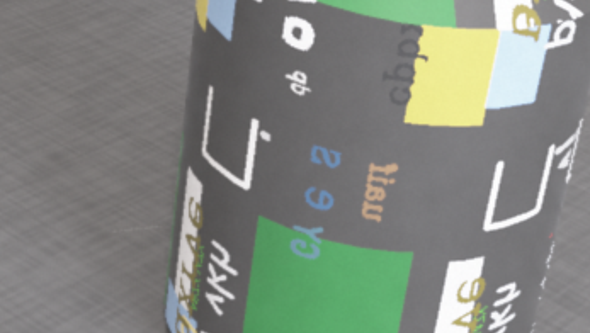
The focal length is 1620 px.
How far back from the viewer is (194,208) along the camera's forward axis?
0.328 m

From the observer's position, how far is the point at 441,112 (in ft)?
0.957

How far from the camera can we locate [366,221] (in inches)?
11.94

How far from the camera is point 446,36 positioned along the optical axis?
0.930 ft

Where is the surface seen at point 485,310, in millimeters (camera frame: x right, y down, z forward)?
(38, 29, 322)

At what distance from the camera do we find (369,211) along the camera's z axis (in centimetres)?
30.2

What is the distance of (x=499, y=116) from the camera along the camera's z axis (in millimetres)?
295

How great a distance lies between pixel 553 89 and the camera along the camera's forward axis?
0.985ft

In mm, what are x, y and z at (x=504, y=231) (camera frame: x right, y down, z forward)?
(40, 13, 313)

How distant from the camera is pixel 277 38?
0.963 ft

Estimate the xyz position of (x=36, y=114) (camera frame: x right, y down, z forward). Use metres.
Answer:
(-0.068, -0.014, 0.434)

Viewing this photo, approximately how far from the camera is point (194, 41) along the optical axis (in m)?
0.322
